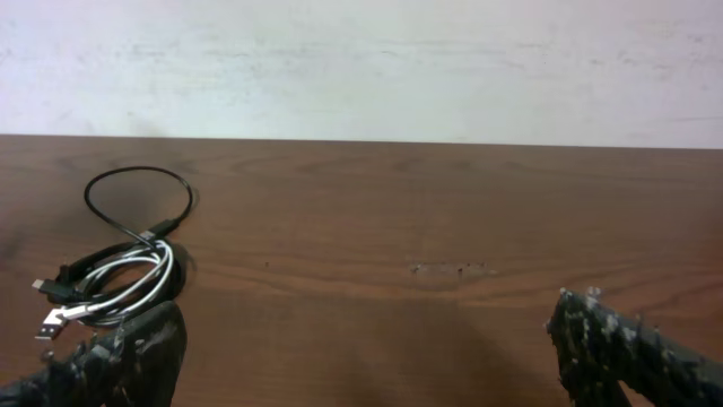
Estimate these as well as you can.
1. Report the point-to-point distance between the spot at pixel [312, 196] and the spot at pixel [562, 104]. Answer in millimetres.
396 mm.
2. How far from the camera would you say the spot at pixel [455, 285] is? Answer in millimetres.
330 mm.
3. Could you estimate how far the spot at pixel [312, 196] is from the camera? Answer in millimetres.
464 mm.
4. Distance from camera to the spot at pixel [562, 104]: does it exceed 280 mm?
Yes.
5. What's the range from the camera to the spot at pixel [542, 317]? Answer in millimetres.
297 mm.
